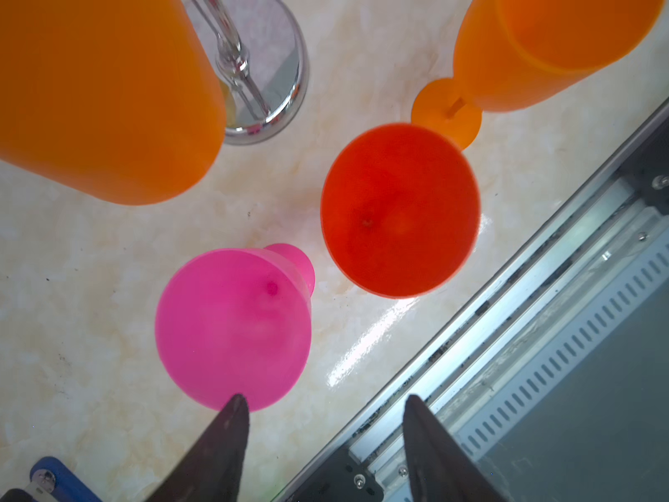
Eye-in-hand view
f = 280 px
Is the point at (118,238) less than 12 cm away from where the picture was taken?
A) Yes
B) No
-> B
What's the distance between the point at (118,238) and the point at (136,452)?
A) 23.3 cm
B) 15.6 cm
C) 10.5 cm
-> A
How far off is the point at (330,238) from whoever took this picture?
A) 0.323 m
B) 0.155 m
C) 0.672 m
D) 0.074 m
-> B
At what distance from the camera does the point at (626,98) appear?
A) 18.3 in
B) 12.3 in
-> B
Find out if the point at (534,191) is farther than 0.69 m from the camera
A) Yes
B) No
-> B
